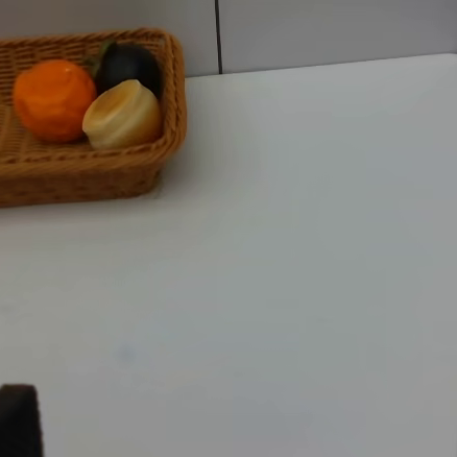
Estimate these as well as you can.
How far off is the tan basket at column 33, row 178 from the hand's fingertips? 41.8 cm
